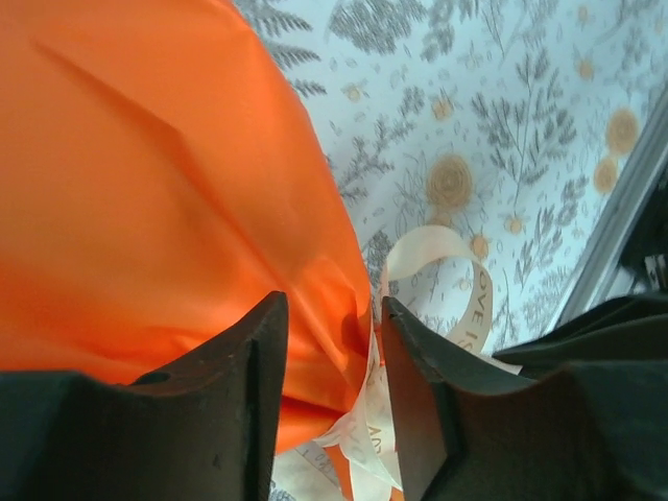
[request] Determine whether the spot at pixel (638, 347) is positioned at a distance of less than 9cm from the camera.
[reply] no
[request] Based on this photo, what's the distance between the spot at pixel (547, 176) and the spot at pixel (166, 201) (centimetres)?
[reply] Close to 28.8cm.
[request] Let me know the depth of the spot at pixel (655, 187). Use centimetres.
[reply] Looks like 37.0cm.
